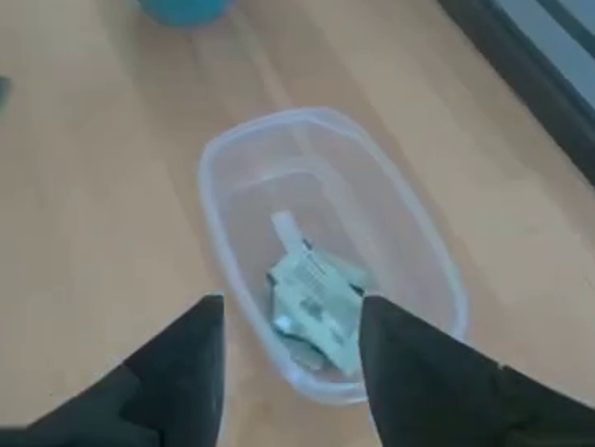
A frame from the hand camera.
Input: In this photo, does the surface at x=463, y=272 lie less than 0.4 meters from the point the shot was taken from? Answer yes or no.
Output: Yes
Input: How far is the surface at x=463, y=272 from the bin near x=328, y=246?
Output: 0.078 meters
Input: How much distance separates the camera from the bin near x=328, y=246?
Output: 0.296 meters
